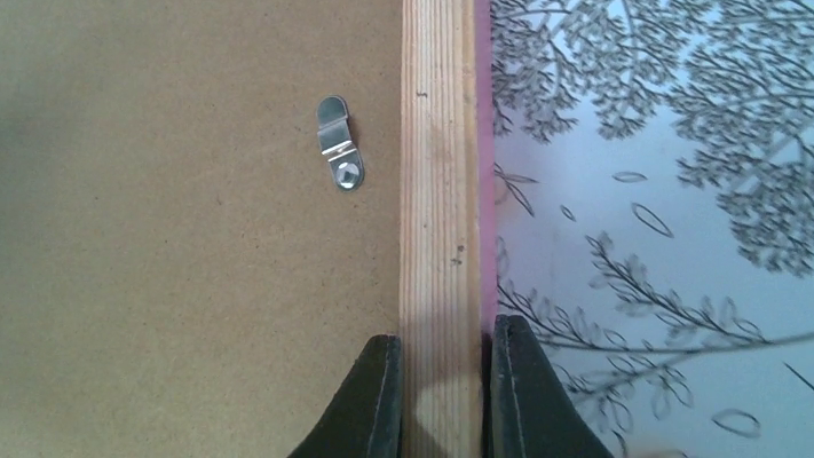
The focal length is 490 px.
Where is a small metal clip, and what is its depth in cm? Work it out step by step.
Location: (339, 151)
Endpoints: (325, 98), (351, 189)
Span in the image = sqrt((351 - 325)**2 + (189 - 98)**2) = 95 px
Real span ~ 2.3 cm
Depth = focal length * real span / span in the image = 490 * 2.3 / 95 = 11.9 cm
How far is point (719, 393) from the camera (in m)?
0.090
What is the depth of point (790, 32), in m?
0.096
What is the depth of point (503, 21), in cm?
11.7
